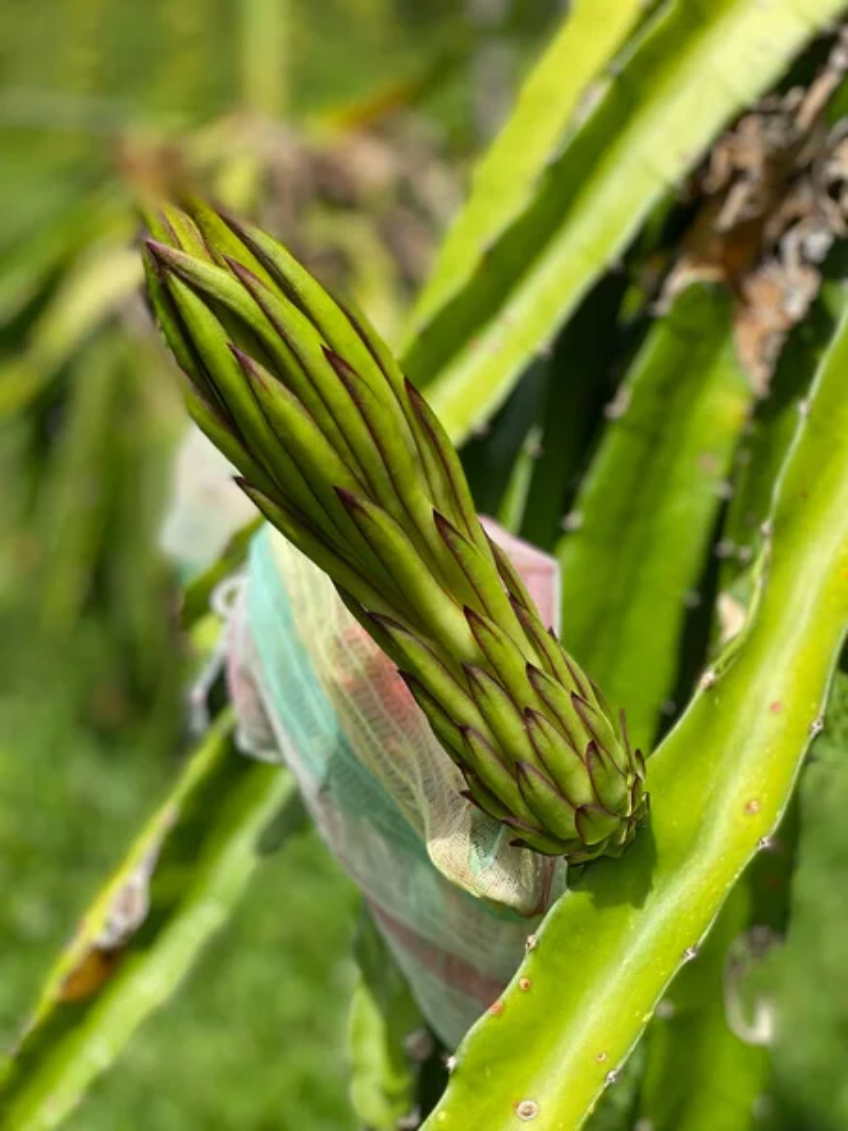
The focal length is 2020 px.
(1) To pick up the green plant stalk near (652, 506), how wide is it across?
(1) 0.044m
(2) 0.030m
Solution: (1)
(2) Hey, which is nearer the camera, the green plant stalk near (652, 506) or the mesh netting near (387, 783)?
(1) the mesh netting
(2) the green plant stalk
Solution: (1)
